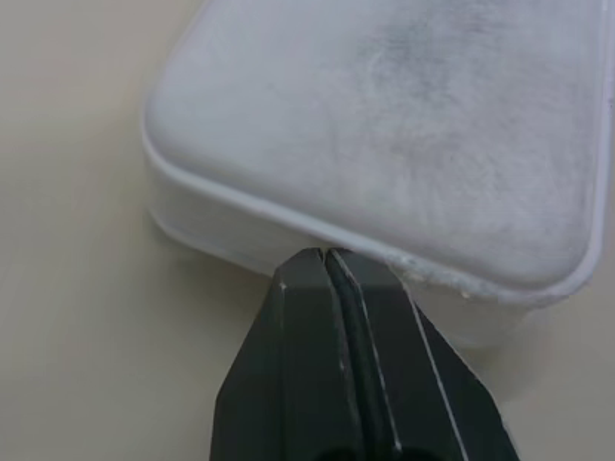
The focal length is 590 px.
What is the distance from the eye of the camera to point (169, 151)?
0.101 metres

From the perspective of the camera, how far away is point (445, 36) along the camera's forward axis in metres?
0.120

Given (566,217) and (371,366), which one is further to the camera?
(566,217)

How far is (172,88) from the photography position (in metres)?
0.105

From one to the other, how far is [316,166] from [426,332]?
40 millimetres

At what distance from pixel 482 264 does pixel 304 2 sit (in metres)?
0.064

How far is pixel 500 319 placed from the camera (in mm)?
106

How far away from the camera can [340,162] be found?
0.333ft

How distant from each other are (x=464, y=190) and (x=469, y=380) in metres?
0.044

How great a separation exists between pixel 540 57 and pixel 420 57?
0.084 feet

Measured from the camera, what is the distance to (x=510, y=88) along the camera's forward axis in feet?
0.380

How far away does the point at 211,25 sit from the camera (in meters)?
0.114

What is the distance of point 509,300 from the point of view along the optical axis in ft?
0.328

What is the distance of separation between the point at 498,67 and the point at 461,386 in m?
0.076

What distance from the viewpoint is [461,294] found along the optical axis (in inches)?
3.93

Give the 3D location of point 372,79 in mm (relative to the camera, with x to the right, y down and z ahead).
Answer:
(12, -29, 112)

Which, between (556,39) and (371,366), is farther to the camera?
(556,39)

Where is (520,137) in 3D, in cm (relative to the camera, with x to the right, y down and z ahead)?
(3.9, -1.7, 11.0)

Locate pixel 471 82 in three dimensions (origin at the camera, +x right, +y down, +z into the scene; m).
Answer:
(0.032, -0.029, 0.115)
